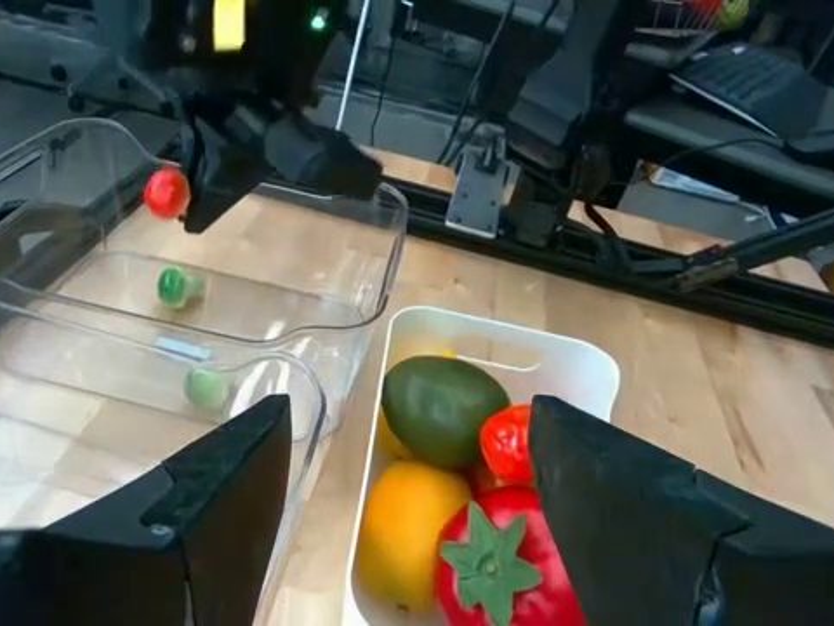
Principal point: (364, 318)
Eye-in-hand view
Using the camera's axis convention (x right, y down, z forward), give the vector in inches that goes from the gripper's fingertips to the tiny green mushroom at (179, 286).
(-5.7, -1.7, 11.9)
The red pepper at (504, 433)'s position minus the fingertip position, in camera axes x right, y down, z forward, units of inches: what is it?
(1.9, 1.1, 4.9)
